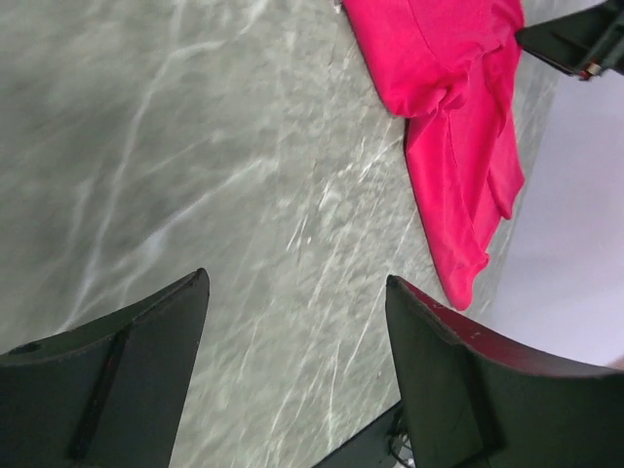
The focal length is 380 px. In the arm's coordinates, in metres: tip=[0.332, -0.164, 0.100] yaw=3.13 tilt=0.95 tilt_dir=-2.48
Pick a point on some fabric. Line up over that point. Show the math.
Fabric: pixel (441, 58)
Going straight down, the gripper lands at: (178, 229)
Gap right in the image ≈ 0.249 m
Gap up in the image ≈ 0.103 m
Image right, in the arm's axes = (cos(yaw), sin(yaw)) = (cos(3.13), sin(3.13)) = (-1.000, 0.012)
Image up, in the arm's axes = (-sin(yaw), cos(yaw)) = (-0.012, -1.000)
Move = gap right × image right + gap up × image up = 0.249 × (-1.000, 0.012) + 0.103 × (-0.012, -1.000) = (-0.250, -0.100) m
Goal = tip + move = (0.332, -0.164) + (-0.250, -0.100) = (0.082, -0.264) m
Length of the move = √((-0.250)² + (-0.100)²) = 0.269 m
Lined up before the move (within 0.02 m)? 0.269 ≥ 0.02, so no
